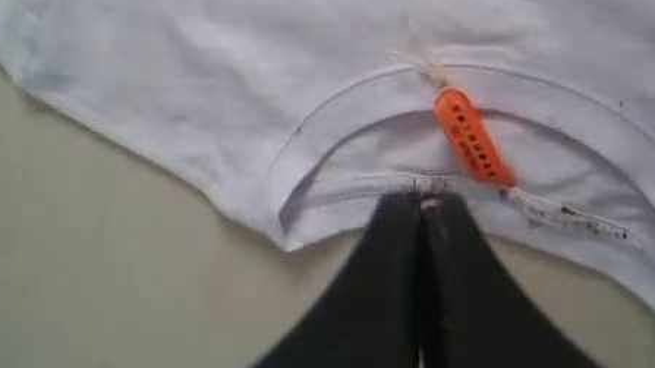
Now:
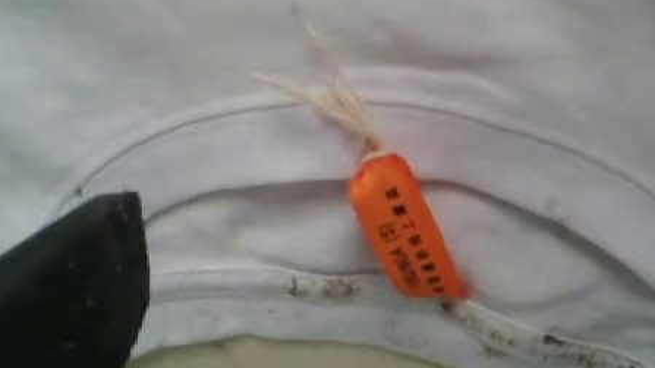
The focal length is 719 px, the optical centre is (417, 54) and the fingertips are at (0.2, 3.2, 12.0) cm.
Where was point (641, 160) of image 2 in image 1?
[600, 89]
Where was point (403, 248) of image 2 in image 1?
[466, 142]
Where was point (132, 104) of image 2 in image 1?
[327, 78]
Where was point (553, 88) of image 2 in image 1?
[543, 50]
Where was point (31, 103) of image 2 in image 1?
[277, 81]
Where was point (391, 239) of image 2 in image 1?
[457, 136]
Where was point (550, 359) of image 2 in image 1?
[568, 226]
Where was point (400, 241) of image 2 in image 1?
[463, 138]
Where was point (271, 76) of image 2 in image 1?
[394, 54]
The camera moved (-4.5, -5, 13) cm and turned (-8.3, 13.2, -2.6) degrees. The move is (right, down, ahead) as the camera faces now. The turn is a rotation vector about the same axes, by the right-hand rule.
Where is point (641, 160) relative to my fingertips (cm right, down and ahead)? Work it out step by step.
In image 1: (600, 89)
Lens distortion: small
Without the rotation = (600, 89) rotated by (8.3, -13.2, 2.6) degrees = (431, -11)
Parallax in x = 431 - 641 = -210 px
Pixels from centre = 431 - 417 = 14 px
Depth = (focal length * move right - pixels from centre * move ahead) / parallax = (719 * (-4.5) - 14 * 13) / (-210) = (-3235.5 - 182) / (-210) = -3417.5 / (-210) = 16.3 cm
Right of the camera = (x - centre x) * depth / focal length = (641 - 417) * 16.3 / 719 = 5.1 cm
Down from the camera = (y - centre y) * depth / focal length = (160 - 54) * 16.3 / 719 = 2.4 cm
From the fingertips = (right, down, depth) - fingertips = (5.1, 2.4, 16.3) - (0.2, 3.2, 12.0) = (4.9, -0.8, 4.3) cm
Between the fingers? no
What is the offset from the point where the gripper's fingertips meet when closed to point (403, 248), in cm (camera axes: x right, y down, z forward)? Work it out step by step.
In image 1: (466, 142)
Lens distortion: small
Without the rotation = (466, 142) rotated by (8.3, -13.2, 2.6) degrees = (298, 36)
Parallax in y = 36 - 248 = -212 px
Pixels from centre = 36 - 54 = -18 px
Depth = (focal length * move down - pixels from centre * move ahead) / parallax = (719 * (-5) - (-18) * 13) / (-212) = (-3595 - (-234)) / (-212) = -3361 / (-212) = 15.9 cm
Right of the camera = (x - centre x) * depth / focal length = (403 - 417) * 15.9 / 719 = -0.3 cm
Down from the camera = (y - centre y) * depth / focal length = (248 - 54) * 15.9 / 719 = 4.3 cm
From the fingertips = (right, down, depth) - fingertips = (-0.3, 4.3, 15.9) - (0.2, 3.2, 12.0) = (-0.5, 1.1, 3.9) cm
Between the fingers? no
